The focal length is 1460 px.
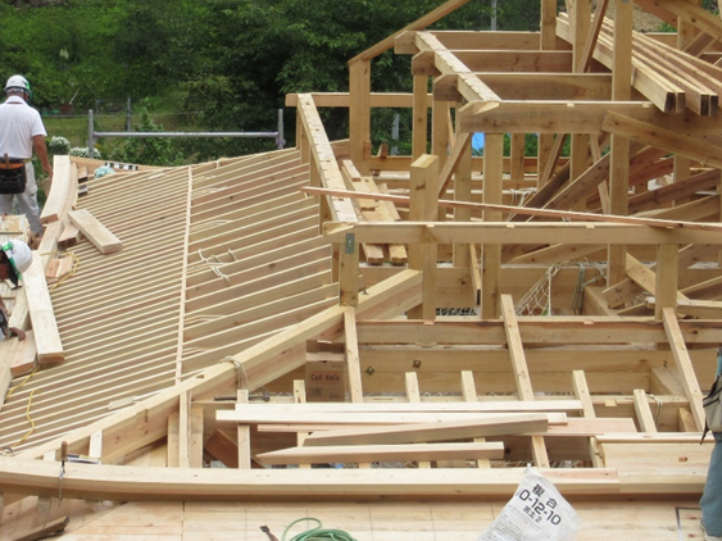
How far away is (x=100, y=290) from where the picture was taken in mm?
11788

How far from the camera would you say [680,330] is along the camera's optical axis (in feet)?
29.0

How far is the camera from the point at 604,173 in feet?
35.2

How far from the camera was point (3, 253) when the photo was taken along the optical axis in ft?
30.2

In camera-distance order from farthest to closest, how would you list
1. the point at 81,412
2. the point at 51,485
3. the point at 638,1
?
the point at 638,1 > the point at 81,412 > the point at 51,485

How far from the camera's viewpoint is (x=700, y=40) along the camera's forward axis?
42.3ft

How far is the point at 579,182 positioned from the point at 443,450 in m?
3.85

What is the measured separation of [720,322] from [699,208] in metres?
2.74

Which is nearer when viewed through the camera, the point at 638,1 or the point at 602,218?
the point at 602,218

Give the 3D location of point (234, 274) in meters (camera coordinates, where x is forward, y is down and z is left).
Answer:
(11.00, 0.03, 0.95)

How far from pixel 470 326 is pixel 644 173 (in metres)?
3.33

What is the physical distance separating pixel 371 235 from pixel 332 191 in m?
1.20

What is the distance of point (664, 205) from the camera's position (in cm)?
1188

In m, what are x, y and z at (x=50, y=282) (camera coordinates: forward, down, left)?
(12.34, 0.10, 2.60)

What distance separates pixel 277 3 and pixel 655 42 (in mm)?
18262

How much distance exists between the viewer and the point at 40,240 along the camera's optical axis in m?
13.6

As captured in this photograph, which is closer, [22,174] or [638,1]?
[638,1]

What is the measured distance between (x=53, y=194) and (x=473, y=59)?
499 centimetres

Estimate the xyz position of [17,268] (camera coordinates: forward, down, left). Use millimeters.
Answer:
(9189, -13, 2140)

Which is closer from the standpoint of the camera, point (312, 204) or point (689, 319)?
point (689, 319)

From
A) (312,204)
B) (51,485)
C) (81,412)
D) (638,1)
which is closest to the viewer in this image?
(51,485)

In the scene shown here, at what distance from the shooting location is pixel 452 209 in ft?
37.8

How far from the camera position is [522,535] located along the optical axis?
253 inches
